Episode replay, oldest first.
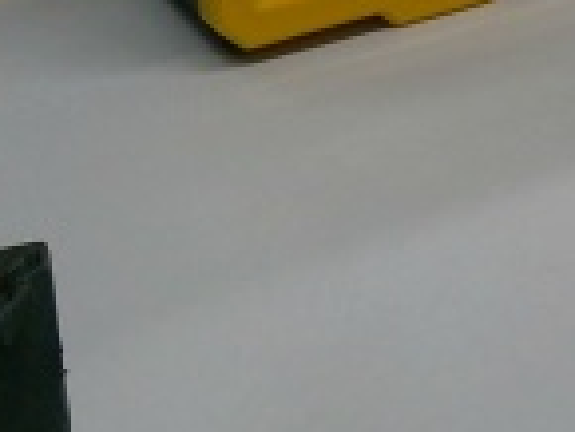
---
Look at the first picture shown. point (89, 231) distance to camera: 269 millimeters
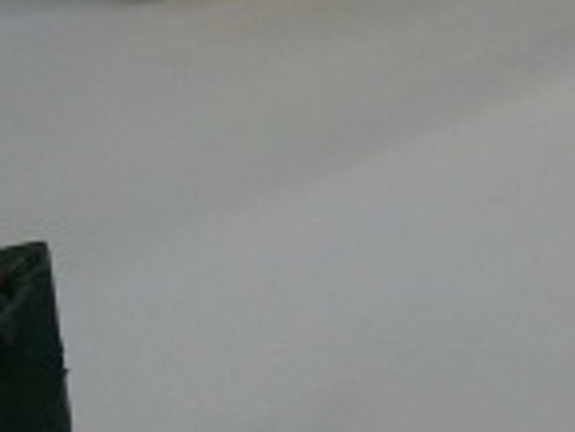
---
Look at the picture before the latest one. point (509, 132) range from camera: 293 millimeters
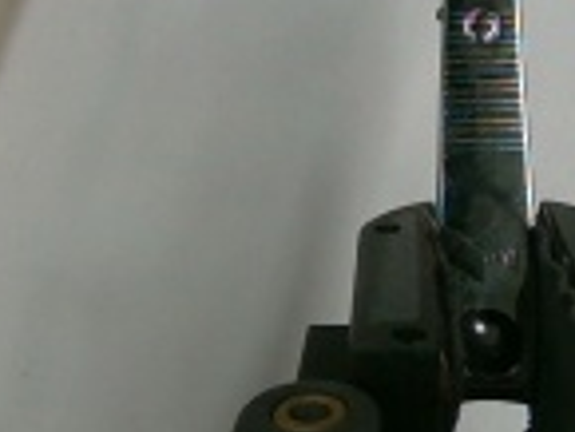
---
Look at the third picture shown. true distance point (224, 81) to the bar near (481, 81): 122 millimeters
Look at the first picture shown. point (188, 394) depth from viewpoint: 213 millimeters
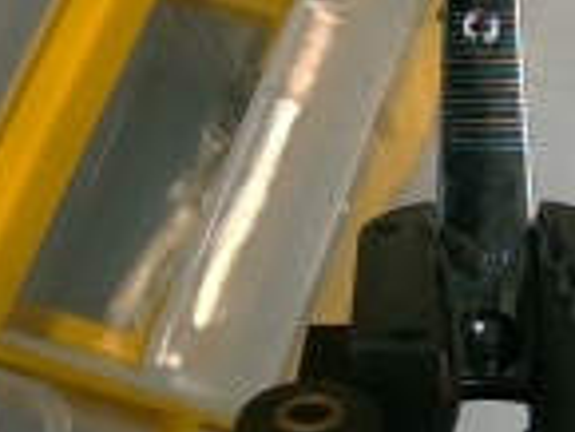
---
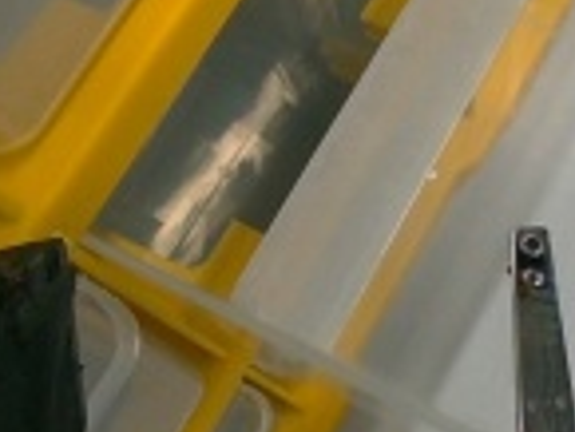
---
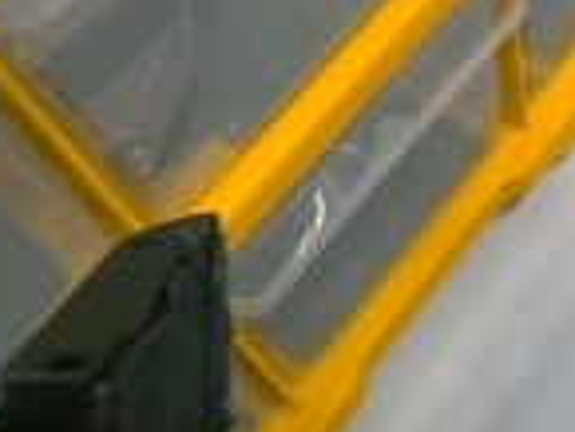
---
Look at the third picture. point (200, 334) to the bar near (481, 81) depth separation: 100 millimeters
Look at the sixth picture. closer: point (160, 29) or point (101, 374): point (101, 374)
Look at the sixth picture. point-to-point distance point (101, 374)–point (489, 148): 232 millimeters
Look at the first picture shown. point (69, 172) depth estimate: 297 millimeters
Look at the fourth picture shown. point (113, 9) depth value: 142 millimeters
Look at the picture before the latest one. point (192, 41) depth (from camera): 127 millimeters
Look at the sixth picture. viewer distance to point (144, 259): 95 millimeters
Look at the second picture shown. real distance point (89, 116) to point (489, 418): 159 millimeters
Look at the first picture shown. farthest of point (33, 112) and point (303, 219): point (33, 112)
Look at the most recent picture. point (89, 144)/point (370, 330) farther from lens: point (370, 330)
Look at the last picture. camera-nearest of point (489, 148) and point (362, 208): point (362, 208)
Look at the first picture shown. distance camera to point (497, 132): 293 millimeters
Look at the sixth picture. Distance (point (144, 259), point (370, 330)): 182 millimeters
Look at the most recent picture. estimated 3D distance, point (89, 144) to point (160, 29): 25 millimeters
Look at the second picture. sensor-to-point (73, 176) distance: 251 millimeters
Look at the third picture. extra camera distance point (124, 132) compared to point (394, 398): 142 millimeters
